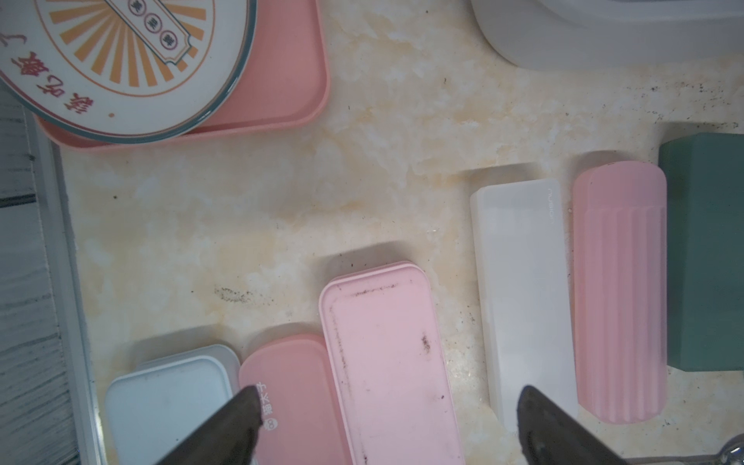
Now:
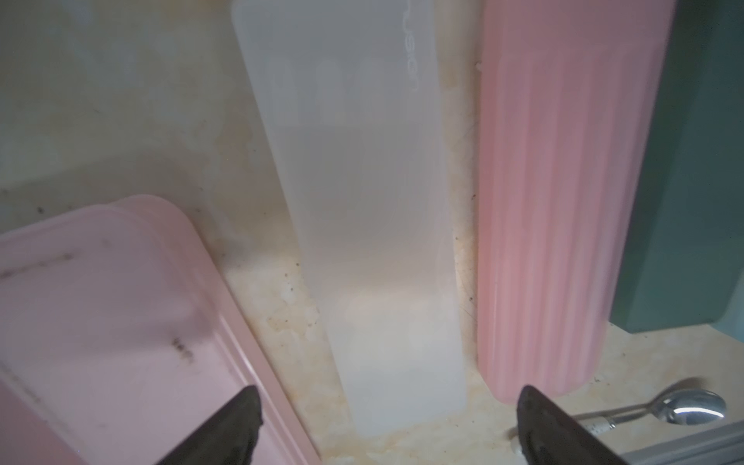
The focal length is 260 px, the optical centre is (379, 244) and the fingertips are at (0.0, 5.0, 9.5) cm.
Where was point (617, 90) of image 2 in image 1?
[645, 227]
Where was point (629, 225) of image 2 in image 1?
[667, 298]
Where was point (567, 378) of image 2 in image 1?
[645, 409]
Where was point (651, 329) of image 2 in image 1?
[700, 370]
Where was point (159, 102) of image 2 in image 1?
[421, 219]
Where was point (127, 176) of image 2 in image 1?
[396, 251]
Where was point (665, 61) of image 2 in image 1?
[667, 215]
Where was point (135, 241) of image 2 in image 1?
[420, 281]
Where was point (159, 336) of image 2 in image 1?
[416, 334]
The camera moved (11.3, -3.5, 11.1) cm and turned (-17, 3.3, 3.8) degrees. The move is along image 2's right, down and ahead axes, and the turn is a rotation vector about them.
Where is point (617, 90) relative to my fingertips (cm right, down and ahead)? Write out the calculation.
In image 1: (645, 227)
Lens distortion: small, but non-square pixels can throw off triangulation
Depth by eye: about 12.4 cm
Right of the camera: about 11.3 cm
Down from the camera: about -6.9 cm
Offset = (right, down, depth) - fingertips = (11.3, -6.9, 12.4) - (0.0, 5.0, 9.5) = (11.3, -11.9, 2.9) cm
Between the fingers? no
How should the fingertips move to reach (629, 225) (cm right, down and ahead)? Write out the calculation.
In image 1: (667, 298)
Lens distortion: small, but non-square pixels can throw off triangulation
Depth by eye: about 15.0 cm
Right of the camera = (x - centre x) * depth / focal length = (629 - 379) * 15.0 / 260 = 14.4 cm
Down from the camera = (y - centre y) * depth / focal length = (225 - 244) * 15.0 / 260 = -1.1 cm
Offset = (right, down, depth) - fingertips = (14.4, -1.1, 15.0) - (0.0, 5.0, 9.5) = (14.4, -6.1, 5.5) cm
Between the fingers? no
